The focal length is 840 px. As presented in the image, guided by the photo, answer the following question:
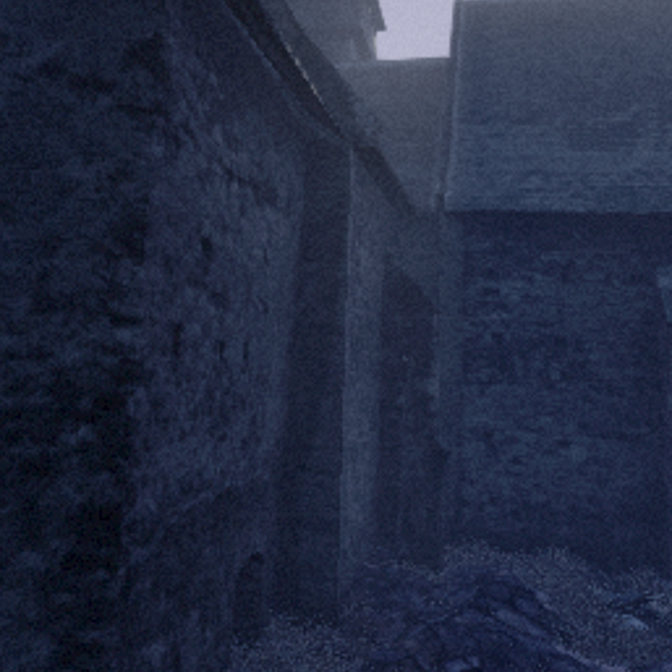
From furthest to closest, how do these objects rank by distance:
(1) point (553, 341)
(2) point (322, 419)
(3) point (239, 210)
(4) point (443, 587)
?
(1) point (553, 341)
(4) point (443, 587)
(2) point (322, 419)
(3) point (239, 210)

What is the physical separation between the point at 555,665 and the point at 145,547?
20.5ft

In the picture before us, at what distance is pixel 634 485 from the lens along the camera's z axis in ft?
58.1

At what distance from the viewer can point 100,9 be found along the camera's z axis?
616cm

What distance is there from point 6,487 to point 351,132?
26.3 ft

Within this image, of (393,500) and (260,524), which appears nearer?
(260,524)

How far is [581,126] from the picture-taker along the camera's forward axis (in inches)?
753

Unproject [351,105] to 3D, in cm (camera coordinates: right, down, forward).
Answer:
(24, -345, 1226)

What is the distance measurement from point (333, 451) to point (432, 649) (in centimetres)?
267

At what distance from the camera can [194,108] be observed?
24.4 feet

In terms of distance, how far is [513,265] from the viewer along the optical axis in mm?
18113

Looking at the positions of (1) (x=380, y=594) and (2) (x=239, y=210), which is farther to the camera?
(1) (x=380, y=594)

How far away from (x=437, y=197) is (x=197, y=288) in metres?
11.0

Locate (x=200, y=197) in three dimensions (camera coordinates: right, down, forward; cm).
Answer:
(-129, -131, 773)

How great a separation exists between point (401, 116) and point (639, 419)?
8.67 metres

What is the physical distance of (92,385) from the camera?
20.6ft

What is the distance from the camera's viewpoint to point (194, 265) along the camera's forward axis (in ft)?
25.3

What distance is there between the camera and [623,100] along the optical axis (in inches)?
763

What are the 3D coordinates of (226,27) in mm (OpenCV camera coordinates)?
(-1121, -3185, 8190)

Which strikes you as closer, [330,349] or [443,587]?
[330,349]

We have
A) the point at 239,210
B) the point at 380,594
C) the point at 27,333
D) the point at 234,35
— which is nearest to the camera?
the point at 27,333

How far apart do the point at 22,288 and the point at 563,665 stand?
851 centimetres

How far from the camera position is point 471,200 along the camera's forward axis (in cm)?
1807
